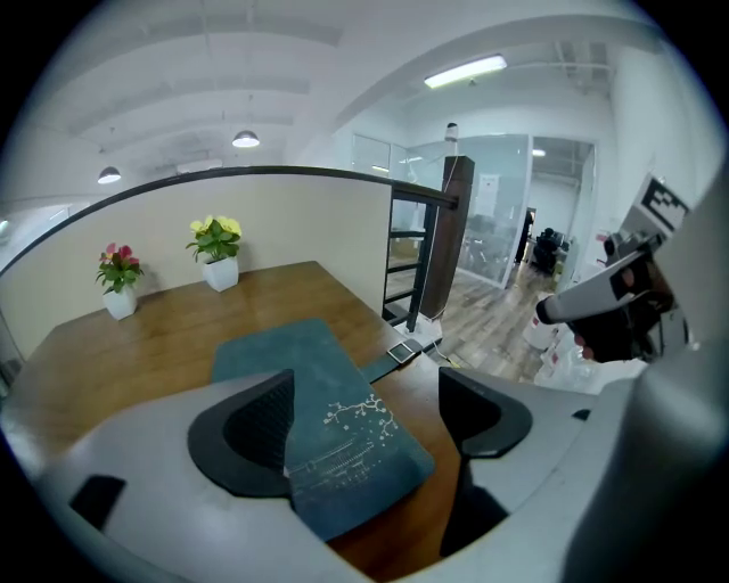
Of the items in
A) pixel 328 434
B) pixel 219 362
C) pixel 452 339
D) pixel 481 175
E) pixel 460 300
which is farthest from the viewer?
pixel 481 175

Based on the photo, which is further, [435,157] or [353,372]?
[435,157]

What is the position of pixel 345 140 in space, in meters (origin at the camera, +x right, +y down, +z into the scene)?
(-0.416, -2.582, 2.464)

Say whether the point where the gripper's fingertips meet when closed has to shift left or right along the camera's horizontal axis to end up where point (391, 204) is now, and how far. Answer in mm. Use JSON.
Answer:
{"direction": "right", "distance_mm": 72}

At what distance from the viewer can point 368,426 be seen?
0.363 feet

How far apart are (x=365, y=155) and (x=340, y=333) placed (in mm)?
3684

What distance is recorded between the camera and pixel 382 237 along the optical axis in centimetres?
61.9

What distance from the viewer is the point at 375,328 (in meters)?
0.239

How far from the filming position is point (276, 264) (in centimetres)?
44.7

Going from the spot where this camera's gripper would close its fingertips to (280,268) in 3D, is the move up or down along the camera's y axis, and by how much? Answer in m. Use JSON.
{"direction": "up", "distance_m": 0.105}

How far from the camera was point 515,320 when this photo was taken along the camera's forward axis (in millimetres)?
1509

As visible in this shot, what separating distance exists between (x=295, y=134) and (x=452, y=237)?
155.33 inches

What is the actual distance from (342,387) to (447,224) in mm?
1092

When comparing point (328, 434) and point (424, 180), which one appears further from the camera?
point (424, 180)

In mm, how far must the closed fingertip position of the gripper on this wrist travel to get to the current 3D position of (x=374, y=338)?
111

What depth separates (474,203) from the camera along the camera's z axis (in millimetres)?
2404

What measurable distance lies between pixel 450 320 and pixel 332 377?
1570 mm

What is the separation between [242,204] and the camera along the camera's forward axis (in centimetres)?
34.2

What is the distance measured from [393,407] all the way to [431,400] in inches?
1.48

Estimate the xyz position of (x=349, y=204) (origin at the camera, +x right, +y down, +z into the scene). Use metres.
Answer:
(-0.063, -0.258, 0.501)

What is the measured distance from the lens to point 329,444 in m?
0.095

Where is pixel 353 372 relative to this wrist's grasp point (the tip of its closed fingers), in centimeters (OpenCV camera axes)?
(-2.3, 3.1, 4.6)

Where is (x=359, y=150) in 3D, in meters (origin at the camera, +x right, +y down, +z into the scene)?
(-0.187, -2.566, 2.727)

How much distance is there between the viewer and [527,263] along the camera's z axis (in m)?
2.776

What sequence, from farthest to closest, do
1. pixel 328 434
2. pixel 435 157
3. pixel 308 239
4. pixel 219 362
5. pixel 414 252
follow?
pixel 435 157
pixel 414 252
pixel 308 239
pixel 219 362
pixel 328 434

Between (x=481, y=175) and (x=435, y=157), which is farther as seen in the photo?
(x=435, y=157)

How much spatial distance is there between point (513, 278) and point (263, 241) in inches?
152.82
